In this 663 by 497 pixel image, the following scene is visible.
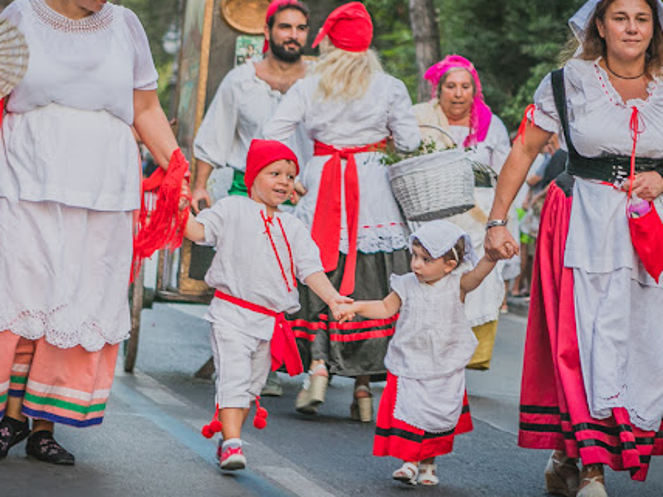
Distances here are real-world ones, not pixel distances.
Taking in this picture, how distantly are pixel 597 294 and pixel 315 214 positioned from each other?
2569mm

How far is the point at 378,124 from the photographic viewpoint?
26.2 ft

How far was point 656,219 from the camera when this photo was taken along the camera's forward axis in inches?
224

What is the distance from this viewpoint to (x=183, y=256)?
9454 mm

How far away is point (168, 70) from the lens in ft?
212

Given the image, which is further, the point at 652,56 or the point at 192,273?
the point at 192,273

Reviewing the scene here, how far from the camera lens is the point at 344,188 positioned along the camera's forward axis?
7917 mm

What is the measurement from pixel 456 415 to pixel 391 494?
471 mm

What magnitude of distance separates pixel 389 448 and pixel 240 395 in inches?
26.1

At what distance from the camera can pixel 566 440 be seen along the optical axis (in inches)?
223

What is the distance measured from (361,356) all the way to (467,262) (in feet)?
5.76

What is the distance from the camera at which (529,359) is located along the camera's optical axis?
5.96 m

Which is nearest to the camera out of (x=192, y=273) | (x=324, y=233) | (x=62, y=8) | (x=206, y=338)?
(x=62, y=8)

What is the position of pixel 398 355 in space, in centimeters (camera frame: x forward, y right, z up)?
(611, 29, -46)

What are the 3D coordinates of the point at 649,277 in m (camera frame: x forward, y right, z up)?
(5.73, 1.29, -0.12)

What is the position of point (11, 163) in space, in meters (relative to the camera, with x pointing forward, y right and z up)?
(5.75, -1.30, 0.35)

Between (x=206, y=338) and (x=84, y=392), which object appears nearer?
(x=84, y=392)

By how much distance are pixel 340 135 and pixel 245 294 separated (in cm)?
219

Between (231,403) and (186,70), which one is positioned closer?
(231,403)

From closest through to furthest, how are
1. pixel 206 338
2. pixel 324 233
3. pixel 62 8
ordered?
pixel 62 8
pixel 324 233
pixel 206 338

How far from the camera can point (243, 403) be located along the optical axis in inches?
232

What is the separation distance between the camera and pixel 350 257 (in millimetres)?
7982

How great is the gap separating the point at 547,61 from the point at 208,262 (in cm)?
1516
